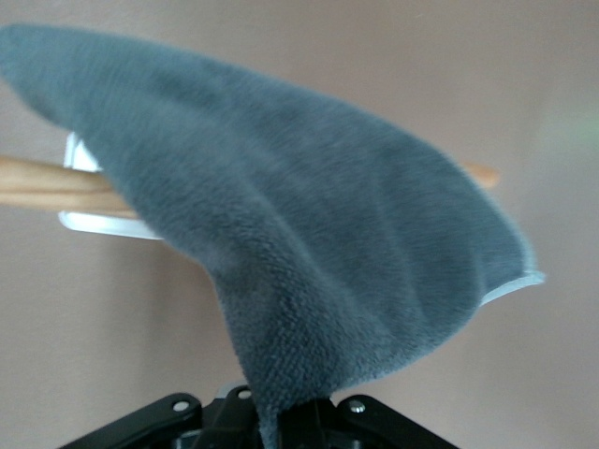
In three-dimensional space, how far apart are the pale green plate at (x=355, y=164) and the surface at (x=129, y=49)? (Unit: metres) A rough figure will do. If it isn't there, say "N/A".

N/A

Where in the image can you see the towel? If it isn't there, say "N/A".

(x=309, y=253)

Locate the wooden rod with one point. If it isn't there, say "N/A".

(x=56, y=182)

